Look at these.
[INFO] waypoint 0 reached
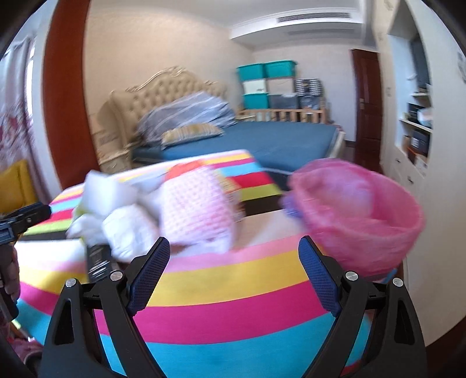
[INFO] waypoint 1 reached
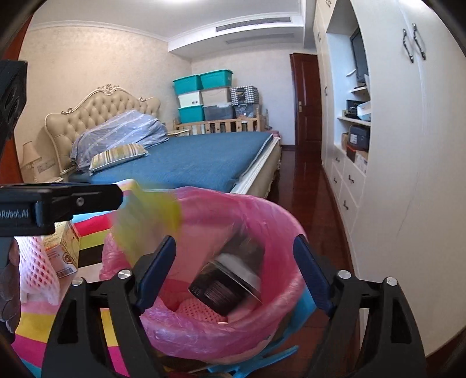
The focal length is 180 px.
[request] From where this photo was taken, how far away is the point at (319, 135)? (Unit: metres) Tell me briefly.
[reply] Depth: 3.23 metres.
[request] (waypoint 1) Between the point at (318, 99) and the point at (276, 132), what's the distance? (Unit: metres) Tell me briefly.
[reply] Roughly 1.13 metres.
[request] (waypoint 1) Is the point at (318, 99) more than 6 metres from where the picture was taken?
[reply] no
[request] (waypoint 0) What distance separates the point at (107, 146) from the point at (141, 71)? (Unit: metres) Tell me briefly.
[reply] Just about 1.08 metres.
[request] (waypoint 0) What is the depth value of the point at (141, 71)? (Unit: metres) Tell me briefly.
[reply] Depth: 1.73 metres.
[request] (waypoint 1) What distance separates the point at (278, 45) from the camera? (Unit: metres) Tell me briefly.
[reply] That's 2.76 metres.
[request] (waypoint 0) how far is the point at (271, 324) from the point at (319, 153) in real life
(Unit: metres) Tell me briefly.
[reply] Roughly 1.00 metres.
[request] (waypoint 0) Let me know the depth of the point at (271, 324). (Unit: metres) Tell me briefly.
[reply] 0.12 metres from the camera.
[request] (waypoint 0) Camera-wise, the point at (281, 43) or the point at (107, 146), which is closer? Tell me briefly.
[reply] The point at (107, 146) sits closer.
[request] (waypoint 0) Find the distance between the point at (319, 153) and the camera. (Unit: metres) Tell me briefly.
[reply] Roughly 0.94 metres from the viewpoint.
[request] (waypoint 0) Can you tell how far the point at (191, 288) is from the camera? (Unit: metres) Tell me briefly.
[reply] 0.16 metres.
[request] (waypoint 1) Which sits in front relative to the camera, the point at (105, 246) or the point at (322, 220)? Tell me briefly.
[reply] The point at (105, 246) is in front.
